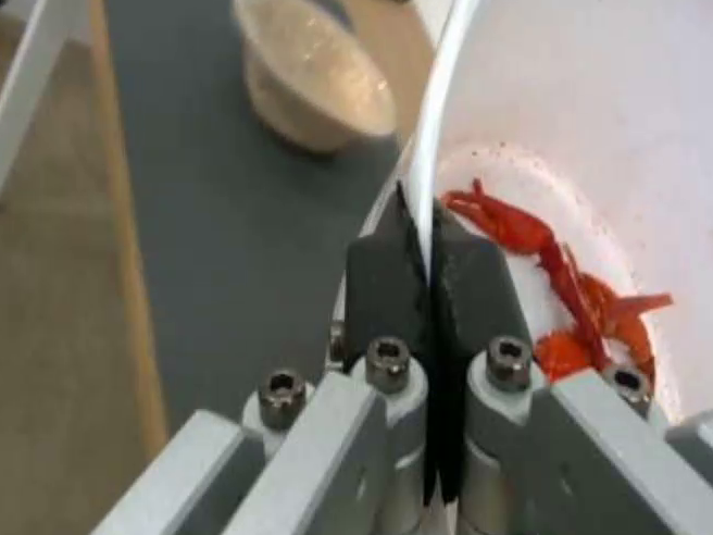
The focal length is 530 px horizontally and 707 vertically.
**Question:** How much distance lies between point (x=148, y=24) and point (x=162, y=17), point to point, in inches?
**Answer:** 0.8 inches

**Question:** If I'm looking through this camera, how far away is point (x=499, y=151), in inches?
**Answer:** 8.3 inches

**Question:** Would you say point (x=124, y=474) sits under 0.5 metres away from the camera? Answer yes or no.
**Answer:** no

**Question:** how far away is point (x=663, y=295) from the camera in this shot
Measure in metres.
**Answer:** 0.223 metres

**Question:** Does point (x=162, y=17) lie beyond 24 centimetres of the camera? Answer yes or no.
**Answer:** yes

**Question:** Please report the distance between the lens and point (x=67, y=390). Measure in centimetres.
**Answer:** 106.3 centimetres

